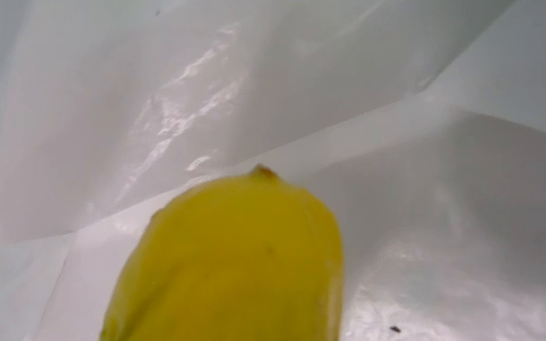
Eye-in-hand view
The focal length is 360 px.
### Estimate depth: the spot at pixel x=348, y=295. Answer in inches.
6.1 inches from the camera.

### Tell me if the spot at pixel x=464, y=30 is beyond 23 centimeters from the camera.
No

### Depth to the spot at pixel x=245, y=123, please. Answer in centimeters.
16.4 centimeters.

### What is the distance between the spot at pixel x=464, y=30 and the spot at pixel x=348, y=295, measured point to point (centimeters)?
10.0 centimeters or so.

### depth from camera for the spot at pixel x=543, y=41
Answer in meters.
0.125 meters.

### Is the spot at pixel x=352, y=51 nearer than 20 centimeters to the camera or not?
Yes

